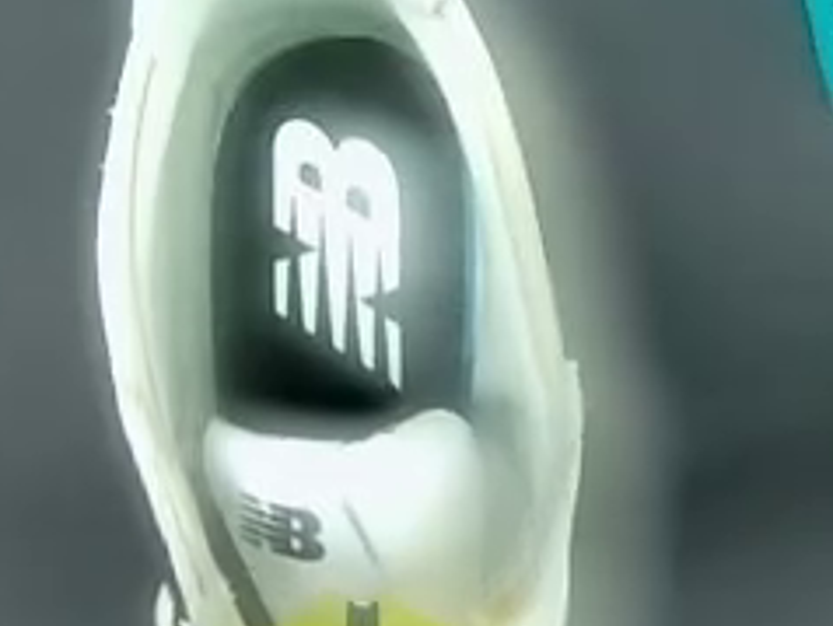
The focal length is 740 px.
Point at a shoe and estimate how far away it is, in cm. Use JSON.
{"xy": [330, 313], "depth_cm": 16.7}
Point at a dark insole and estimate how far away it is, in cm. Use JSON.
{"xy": [337, 215], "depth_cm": 16.4}
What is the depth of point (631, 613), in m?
0.21
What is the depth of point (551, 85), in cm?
20.6
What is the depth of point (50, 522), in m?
0.20
